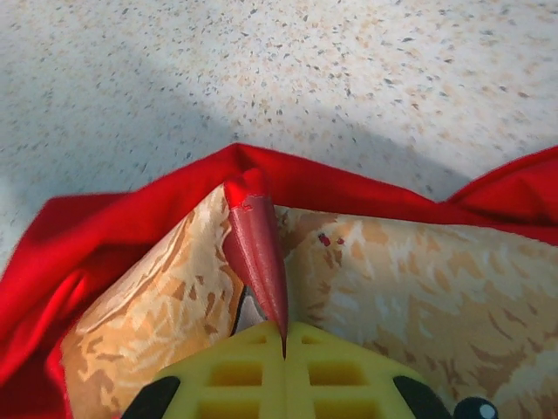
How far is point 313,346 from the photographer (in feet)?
0.248

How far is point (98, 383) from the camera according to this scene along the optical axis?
8.6cm

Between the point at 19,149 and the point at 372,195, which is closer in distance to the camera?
the point at 372,195

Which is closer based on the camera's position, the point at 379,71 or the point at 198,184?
the point at 198,184

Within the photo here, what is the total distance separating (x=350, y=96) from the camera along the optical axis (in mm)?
173

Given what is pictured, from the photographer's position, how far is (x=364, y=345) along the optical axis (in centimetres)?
9.5

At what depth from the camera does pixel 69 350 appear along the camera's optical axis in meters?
0.091

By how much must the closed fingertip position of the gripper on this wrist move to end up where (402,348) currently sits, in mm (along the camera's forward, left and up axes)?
(1, -32, -3)

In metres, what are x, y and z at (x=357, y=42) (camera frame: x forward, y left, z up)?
(0.180, -0.041, 0.090)

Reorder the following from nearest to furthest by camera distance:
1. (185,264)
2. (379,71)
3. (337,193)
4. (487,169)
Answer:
(185,264), (337,193), (487,169), (379,71)

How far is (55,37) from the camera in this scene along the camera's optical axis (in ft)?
0.791

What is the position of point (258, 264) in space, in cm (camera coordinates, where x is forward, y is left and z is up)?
(8.8, 0.6, -1.3)

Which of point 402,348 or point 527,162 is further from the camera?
point 527,162

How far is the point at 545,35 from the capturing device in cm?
15.6

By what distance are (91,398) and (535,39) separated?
221mm

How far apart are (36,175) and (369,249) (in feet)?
0.702

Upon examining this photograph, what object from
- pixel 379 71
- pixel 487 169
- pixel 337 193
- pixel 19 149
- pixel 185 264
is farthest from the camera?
pixel 19 149

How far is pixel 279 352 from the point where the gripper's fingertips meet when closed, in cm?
2.1

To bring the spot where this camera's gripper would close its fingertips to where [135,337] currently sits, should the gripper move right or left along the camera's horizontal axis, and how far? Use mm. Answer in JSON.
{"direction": "left", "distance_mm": 39}

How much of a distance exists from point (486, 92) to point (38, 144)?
10.22 inches

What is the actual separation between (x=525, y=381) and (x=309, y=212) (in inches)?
2.86

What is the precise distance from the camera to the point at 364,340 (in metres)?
0.095

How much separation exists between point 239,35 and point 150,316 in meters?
0.173

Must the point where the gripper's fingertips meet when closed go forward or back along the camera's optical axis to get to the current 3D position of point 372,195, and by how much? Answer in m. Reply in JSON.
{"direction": "forward", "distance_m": 0.034}

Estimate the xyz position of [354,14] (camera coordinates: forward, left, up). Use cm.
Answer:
(18.5, -4.0, 10.8)

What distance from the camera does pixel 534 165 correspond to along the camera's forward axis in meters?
0.134

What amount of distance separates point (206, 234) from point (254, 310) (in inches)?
0.99
